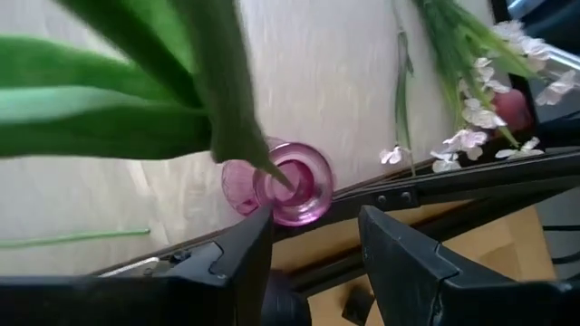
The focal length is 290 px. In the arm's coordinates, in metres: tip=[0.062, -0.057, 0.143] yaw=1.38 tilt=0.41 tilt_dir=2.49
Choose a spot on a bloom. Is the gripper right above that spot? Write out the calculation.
Bloom: pixel (550, 95)
Where the gripper would land: (269, 189)
Gap right in the picture ≈ 0.267 m
Gap up in the picture ≈ 0.090 m
Picture right, in the arm's axes = (cos(yaw), sin(yaw)) = (cos(1.38), sin(1.38)) = (0.190, 0.982)
Picture up, in the arm's axes = (-sin(yaw), cos(yaw)) = (-0.982, 0.190)
Move = gap right × picture right + gap up × picture up = 0.267 × (0.190, 0.982) + 0.090 × (-0.982, 0.190) = (-0.038, 0.279) m
New position = tip + move = (0.062, -0.057) + (-0.038, 0.279) = (0.024, 0.222) m
Length of the move = √((-0.038)² + 0.279²) = 0.282 m
Lined up (within 0.02 m)? 0.282 ≥ 0.02, so no
